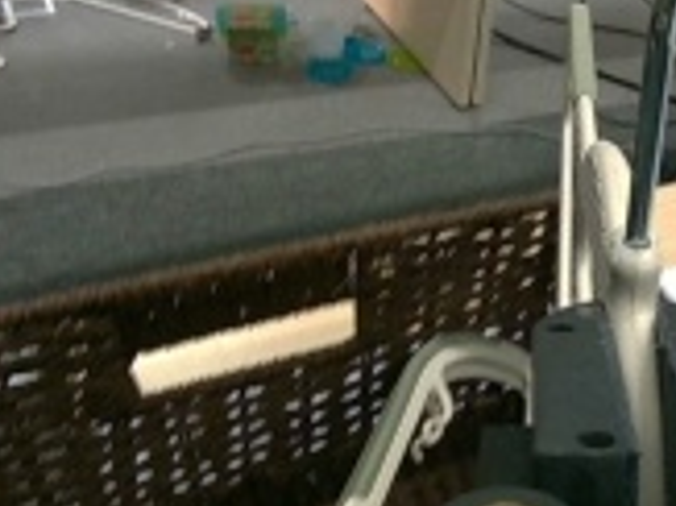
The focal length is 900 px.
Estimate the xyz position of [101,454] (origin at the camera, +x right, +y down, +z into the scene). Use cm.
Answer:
(-7.9, 7.0, 33.1)

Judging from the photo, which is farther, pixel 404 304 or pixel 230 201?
pixel 230 201

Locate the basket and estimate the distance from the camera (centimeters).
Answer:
(51,420), 31.6 centimeters

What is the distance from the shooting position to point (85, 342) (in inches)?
11.97

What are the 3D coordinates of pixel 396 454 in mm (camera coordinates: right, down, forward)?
(19, 67, 298)

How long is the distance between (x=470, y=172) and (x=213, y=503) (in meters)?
1.41

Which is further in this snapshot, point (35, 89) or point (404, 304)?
point (35, 89)

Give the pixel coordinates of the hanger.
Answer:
(636, 263)

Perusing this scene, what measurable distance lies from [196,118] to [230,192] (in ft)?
0.84

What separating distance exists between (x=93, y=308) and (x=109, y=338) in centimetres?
1.2

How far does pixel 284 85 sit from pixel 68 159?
460mm

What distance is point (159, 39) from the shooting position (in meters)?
2.10

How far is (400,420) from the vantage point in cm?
31.0

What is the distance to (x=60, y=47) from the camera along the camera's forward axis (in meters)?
2.06

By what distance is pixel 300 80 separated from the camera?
1972 mm

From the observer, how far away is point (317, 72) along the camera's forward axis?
2.00 meters

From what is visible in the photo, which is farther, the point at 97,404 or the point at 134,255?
the point at 134,255

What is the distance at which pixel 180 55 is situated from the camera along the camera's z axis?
204.4cm

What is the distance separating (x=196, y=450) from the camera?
0.35 m
